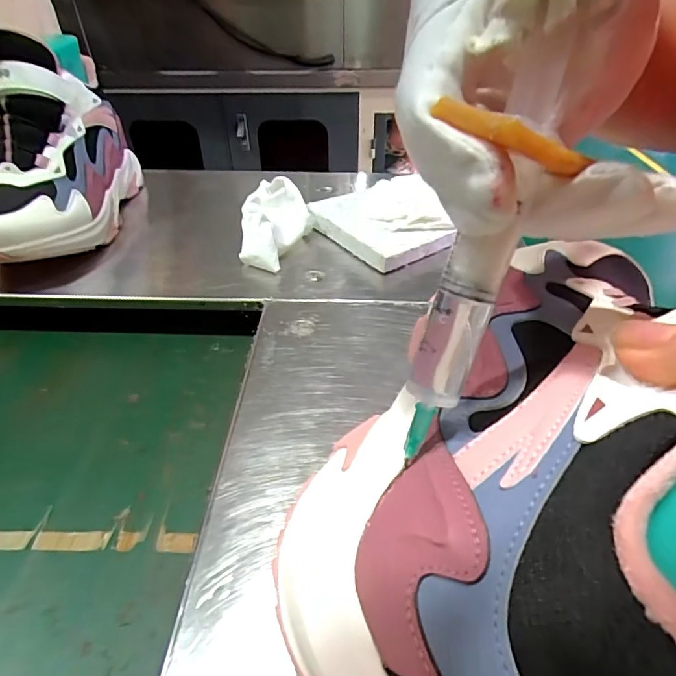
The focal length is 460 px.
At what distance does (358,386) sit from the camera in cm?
29.8

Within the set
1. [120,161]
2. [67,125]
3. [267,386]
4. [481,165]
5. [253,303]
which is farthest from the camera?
[120,161]

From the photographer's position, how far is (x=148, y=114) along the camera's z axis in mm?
1433

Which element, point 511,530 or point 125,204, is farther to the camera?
point 125,204

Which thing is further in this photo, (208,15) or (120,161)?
(208,15)

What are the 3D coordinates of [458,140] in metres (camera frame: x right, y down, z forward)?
(0.028, -0.046, 0.107)

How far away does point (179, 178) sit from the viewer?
22.90 inches

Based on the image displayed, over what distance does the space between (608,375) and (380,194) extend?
0.388 meters

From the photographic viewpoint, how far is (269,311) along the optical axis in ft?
1.181

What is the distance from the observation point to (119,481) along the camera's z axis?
16.64 inches

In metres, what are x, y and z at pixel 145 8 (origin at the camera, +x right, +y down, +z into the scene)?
(-0.525, -0.900, 1.265)

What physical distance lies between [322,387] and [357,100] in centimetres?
138.7

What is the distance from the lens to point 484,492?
121 mm

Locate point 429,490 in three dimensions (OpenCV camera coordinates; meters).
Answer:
(0.026, 0.044, 0.133)

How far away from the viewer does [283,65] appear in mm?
1342

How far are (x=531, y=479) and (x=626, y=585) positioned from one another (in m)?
0.030

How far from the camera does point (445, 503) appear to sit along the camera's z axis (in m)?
0.126

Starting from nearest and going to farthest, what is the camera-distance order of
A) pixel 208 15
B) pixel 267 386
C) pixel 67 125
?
pixel 267 386 → pixel 67 125 → pixel 208 15

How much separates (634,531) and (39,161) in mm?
492

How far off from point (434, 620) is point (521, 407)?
63 mm

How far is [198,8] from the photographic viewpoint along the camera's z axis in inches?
48.13

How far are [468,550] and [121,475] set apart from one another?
39.4 cm

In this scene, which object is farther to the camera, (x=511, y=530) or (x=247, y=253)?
(x=247, y=253)
